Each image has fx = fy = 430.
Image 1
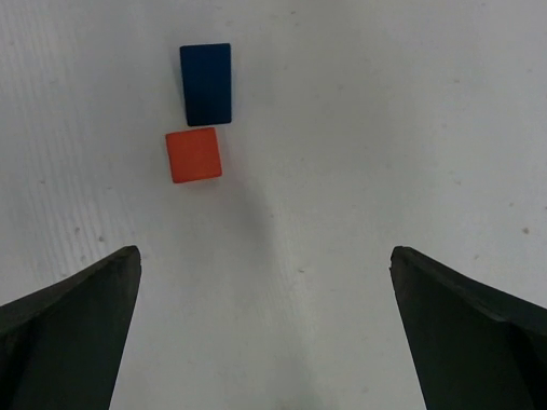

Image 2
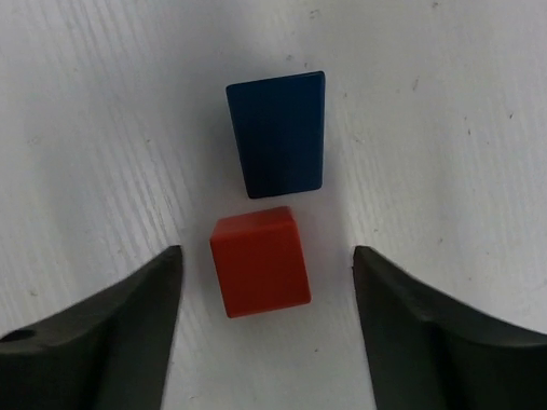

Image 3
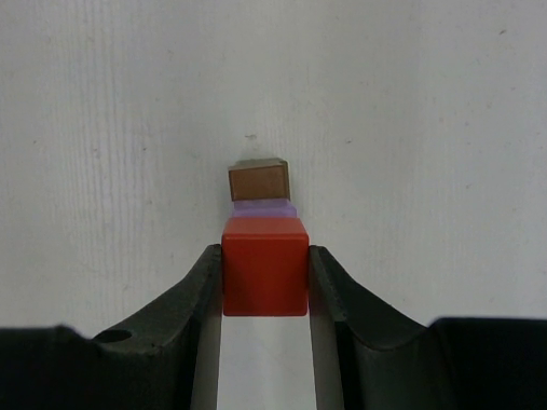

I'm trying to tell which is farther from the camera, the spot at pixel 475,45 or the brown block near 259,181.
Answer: The spot at pixel 475,45.
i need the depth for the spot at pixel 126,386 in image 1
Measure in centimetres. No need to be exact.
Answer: ~28cm.
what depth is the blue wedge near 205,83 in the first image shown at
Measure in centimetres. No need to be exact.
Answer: ~25cm.
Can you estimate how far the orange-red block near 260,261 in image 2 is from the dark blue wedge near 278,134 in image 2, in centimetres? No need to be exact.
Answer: ~4cm.
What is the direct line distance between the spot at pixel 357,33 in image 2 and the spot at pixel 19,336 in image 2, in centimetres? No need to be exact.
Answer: ~13cm.
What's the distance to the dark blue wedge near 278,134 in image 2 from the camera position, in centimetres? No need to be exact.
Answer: ~14cm.
